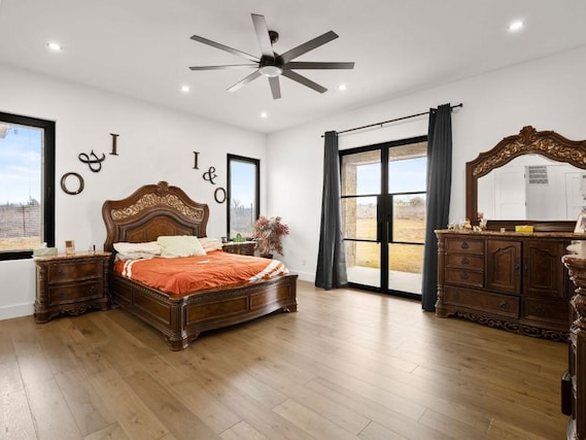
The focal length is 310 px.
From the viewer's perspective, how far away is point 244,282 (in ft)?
11.6

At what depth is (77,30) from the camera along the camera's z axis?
302cm

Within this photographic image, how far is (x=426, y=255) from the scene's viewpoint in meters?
4.34

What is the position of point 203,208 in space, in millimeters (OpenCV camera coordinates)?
(-1627, -204, 5578)

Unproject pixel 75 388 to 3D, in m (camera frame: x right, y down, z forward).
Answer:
(-1.58, 1.23, 2.20)

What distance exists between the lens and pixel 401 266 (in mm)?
5006

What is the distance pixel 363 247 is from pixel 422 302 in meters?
1.46

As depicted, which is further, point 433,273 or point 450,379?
point 433,273

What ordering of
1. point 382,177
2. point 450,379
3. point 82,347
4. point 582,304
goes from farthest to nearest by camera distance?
point 382,177 → point 82,347 → point 450,379 → point 582,304

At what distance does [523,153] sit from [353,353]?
3.14 m

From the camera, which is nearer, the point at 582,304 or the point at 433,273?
the point at 582,304

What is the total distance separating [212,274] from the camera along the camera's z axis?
10.8 feet

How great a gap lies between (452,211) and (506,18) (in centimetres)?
225

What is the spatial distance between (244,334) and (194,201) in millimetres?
2984

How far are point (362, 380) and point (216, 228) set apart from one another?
13.7ft

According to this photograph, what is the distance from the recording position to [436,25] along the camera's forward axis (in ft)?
9.99

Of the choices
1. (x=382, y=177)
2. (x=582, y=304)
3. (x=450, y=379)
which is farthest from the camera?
(x=382, y=177)

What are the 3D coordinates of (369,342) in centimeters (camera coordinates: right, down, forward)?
(76, 123, 315)

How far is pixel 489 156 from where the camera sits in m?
4.03

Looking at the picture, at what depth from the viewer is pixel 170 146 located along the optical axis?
525 centimetres

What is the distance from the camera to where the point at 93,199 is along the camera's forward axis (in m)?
4.40

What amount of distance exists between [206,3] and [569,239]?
411cm

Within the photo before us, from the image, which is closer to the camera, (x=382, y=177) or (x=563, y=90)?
(x=563, y=90)
